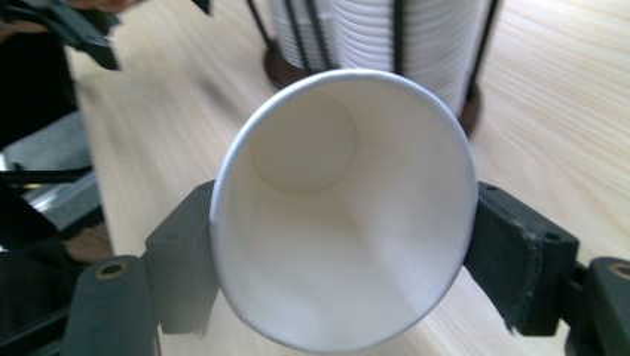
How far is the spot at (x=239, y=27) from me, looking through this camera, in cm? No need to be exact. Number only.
35
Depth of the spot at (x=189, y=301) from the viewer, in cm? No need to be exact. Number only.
7
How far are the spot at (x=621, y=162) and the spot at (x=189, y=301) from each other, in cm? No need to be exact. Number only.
23
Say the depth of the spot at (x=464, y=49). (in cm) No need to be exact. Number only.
16
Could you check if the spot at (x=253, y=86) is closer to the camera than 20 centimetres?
no
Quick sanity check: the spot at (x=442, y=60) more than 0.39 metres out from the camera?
no
